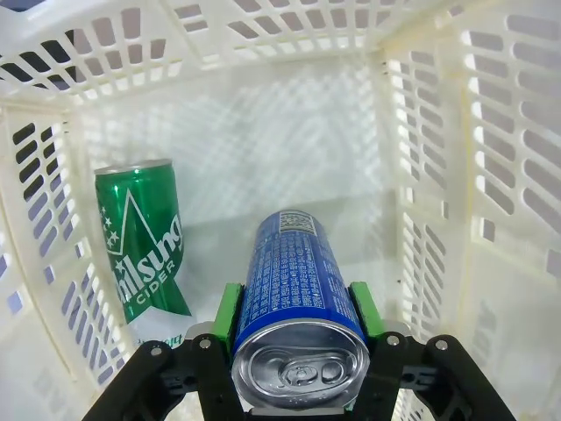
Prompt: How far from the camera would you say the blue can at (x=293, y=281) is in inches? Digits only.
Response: 4.9

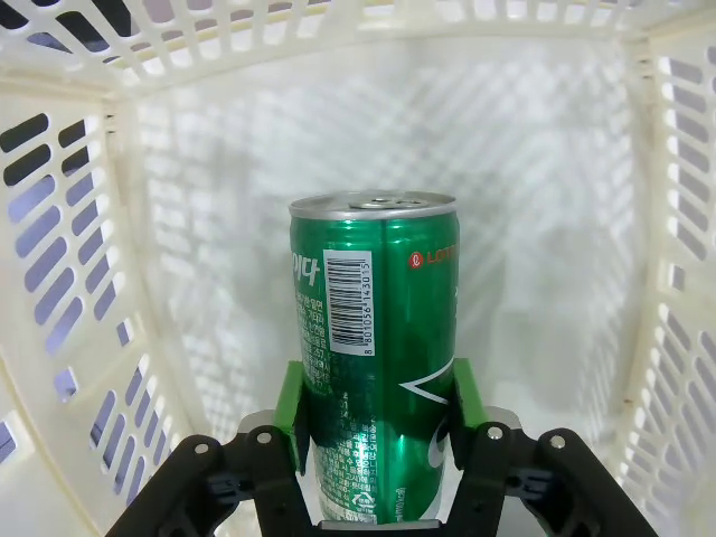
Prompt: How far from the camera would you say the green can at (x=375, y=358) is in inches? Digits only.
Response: 4.4

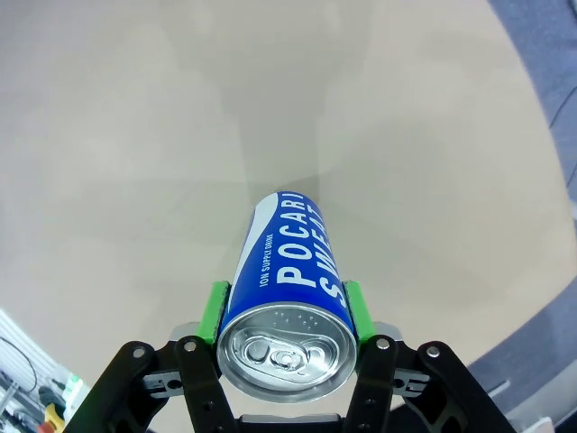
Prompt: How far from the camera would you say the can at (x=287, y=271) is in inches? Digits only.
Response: 4.7

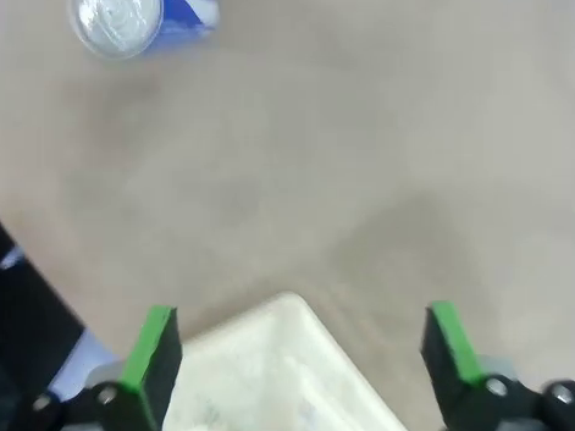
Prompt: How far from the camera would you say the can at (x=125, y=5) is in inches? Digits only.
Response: 7.8

